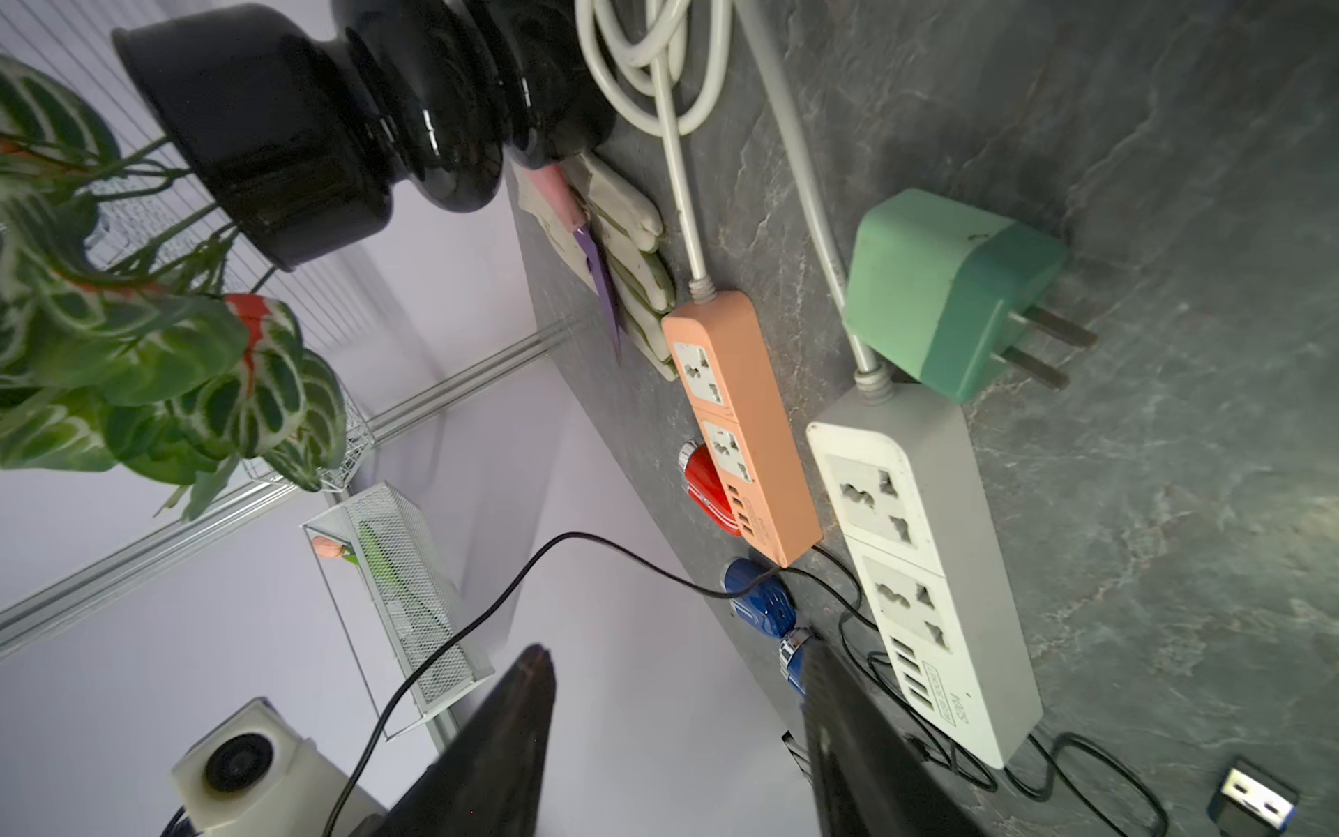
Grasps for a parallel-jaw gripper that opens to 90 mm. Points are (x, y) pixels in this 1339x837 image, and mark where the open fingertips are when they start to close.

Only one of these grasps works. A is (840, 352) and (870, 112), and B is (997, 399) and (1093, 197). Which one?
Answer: B

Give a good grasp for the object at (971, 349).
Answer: [[877, 190], [1149, 332]]

